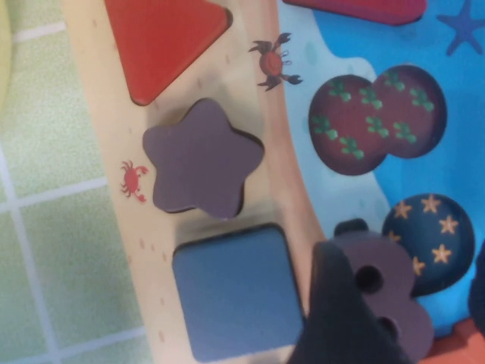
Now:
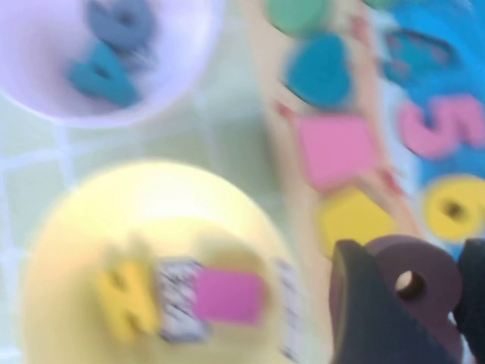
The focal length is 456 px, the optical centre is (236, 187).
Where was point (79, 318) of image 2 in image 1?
out of view
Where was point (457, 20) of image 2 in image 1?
out of view
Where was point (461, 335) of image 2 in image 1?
on the gripper
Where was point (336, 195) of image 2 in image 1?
out of view
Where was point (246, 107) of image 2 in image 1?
out of view
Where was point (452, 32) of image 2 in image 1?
out of view
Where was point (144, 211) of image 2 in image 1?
out of view
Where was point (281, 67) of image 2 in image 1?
out of view
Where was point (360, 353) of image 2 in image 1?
on the gripper
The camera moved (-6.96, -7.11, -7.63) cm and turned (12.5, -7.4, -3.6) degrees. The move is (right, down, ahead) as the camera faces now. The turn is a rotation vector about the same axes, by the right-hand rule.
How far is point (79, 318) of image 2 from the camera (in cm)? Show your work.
Same point in image 1: out of view, so can't triangulate
Estimated depth ≈ 22.8 cm
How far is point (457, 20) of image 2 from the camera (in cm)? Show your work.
Same point in image 1: out of view, so can't triangulate
Estimated depth ≈ 24.5 cm
